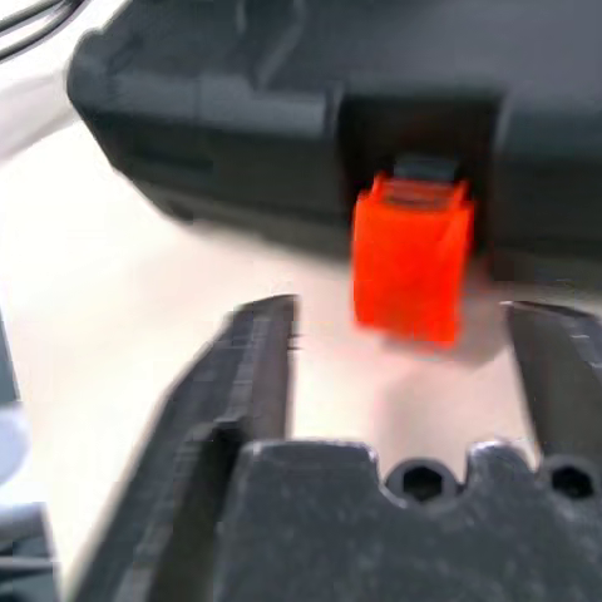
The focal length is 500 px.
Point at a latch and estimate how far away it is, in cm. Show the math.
Position in the image: (411, 257)
Edge pixels: (399, 339), (420, 158)
Apparent size = √((420 - 399)² + (339 - 158)²) = 182 px
True size ≈ 4.4 cm
Distance = focal length · true size / apparent size = 500 · 4.4 / 182 = 12.1 cm
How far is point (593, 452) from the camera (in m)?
0.071
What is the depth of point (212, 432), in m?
0.069
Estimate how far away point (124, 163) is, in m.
0.151
